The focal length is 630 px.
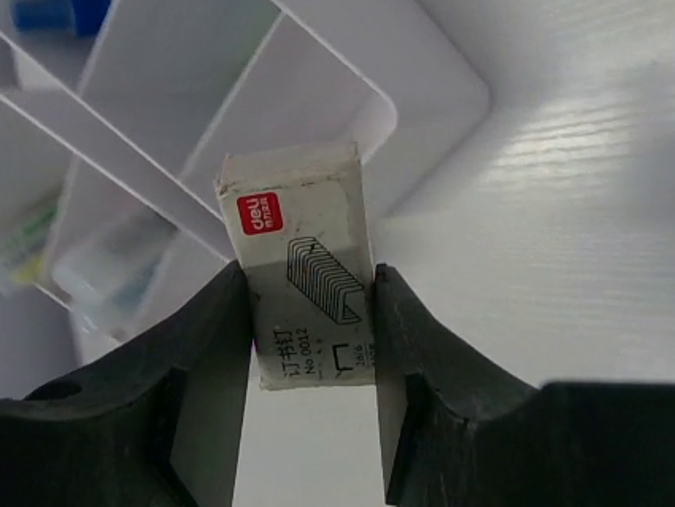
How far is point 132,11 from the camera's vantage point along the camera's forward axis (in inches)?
8.87

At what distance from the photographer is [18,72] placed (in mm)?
532

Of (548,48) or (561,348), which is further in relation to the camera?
(561,348)

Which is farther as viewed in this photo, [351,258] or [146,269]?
[146,269]

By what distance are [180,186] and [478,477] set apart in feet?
0.729

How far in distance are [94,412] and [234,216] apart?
0.067m

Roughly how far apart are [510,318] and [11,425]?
0.820 feet

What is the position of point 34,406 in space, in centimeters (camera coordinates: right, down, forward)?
(-3.2, 1.6, 6.8)

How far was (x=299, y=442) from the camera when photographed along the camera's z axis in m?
0.390

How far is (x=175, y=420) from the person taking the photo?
84 mm

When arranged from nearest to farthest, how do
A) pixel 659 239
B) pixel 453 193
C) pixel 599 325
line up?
pixel 659 239
pixel 599 325
pixel 453 193

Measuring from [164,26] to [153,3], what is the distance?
0.044 feet

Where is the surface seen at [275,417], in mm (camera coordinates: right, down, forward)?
(-39, 102, 400)

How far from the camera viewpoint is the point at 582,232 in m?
0.243

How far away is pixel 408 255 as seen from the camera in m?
0.301

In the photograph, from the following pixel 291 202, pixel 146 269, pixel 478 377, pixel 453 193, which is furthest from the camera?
pixel 146 269

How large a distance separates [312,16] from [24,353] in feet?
1.657

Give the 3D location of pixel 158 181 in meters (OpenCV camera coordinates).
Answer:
(-0.078, -0.031, 0.268)

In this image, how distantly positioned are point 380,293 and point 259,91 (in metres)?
0.128

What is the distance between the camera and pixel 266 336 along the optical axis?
0.136 meters

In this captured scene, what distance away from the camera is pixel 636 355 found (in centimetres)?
24.1

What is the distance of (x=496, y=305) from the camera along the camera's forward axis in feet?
0.908

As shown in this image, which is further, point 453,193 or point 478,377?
point 453,193
